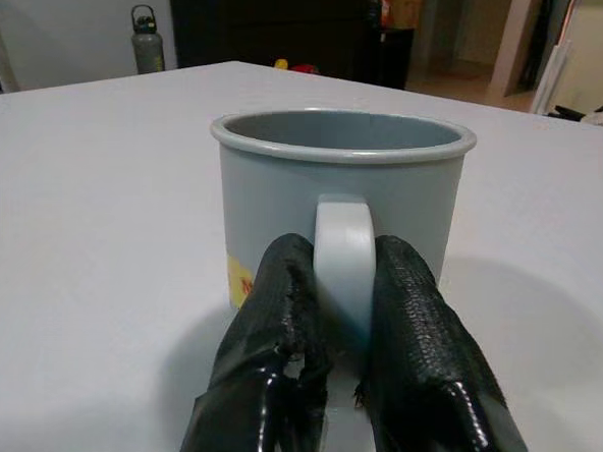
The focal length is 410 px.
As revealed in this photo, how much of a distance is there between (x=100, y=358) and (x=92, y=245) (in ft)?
0.30

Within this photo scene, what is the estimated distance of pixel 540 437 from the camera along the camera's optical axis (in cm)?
14.1

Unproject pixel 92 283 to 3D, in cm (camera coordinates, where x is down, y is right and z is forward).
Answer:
(2.9, -10.5, 20.9)

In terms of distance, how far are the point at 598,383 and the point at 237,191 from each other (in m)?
0.16

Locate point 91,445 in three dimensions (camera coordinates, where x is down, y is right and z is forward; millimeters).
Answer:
(72, -69, 136)

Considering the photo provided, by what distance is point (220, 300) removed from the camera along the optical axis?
0.20m

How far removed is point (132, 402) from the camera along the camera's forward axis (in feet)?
0.49

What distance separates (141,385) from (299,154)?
0.11 meters

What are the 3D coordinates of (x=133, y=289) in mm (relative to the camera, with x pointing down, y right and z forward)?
(31, -82, 205)

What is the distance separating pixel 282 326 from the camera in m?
0.06

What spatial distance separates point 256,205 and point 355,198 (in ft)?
0.09

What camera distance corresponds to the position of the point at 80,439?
138 millimetres

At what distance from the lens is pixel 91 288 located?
0.676 feet

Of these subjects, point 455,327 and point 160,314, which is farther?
point 160,314

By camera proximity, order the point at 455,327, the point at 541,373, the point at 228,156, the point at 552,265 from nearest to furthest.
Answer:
the point at 455,327 → the point at 228,156 → the point at 541,373 → the point at 552,265

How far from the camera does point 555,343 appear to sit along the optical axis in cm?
17.8

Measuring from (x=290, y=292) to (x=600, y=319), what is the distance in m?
0.19

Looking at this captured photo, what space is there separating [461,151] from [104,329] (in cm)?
16.0

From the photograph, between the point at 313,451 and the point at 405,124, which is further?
the point at 405,124

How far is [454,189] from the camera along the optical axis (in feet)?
0.42

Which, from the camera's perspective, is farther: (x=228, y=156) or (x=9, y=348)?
(x=9, y=348)

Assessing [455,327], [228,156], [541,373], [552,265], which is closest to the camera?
[455,327]

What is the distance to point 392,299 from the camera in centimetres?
7.0
